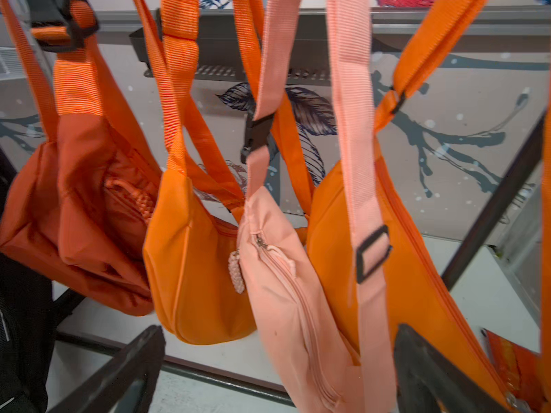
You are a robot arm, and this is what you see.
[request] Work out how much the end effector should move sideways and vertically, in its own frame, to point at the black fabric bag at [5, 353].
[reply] left: 0.311 metres, down: 0.171 metres
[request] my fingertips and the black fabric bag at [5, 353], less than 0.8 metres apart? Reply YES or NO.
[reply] YES
